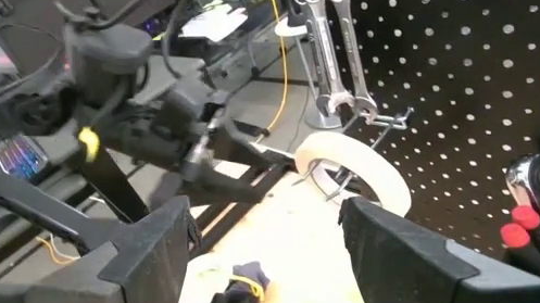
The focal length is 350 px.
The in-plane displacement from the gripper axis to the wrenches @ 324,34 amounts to 6 cm to the right and 4 cm up.
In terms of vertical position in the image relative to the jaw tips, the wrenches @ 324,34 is further up.
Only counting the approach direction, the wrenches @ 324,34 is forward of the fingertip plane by 21 cm.
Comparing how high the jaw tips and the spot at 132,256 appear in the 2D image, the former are higher.
